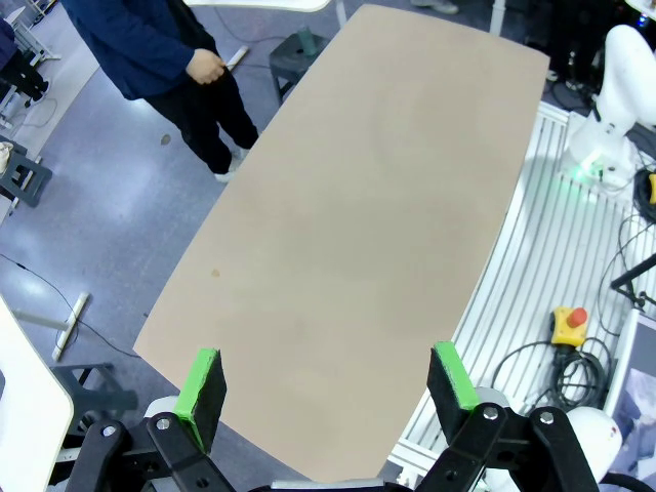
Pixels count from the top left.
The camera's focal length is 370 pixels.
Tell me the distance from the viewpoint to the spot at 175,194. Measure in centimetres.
200.6 centimetres or so.
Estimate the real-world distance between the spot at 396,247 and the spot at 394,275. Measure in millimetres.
Best guess: 57 millimetres.
